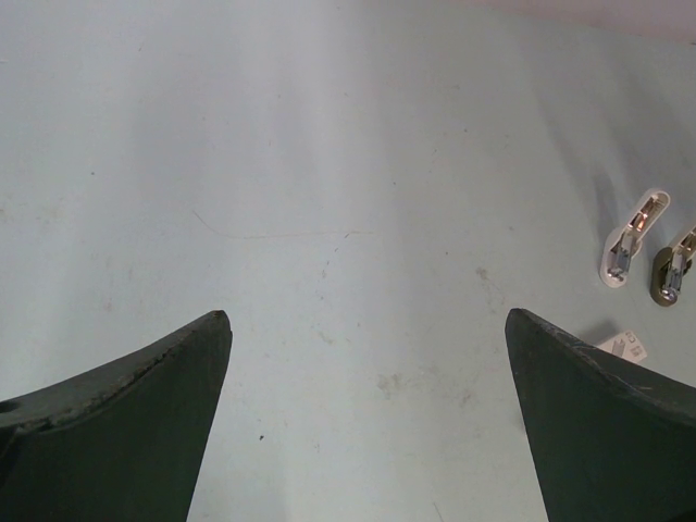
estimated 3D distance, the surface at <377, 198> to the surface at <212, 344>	14 inches
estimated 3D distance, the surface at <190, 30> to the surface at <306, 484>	19 inches
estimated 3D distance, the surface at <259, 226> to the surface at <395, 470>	9 inches
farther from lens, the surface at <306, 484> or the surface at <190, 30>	The surface at <190, 30>
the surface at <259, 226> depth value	17 inches
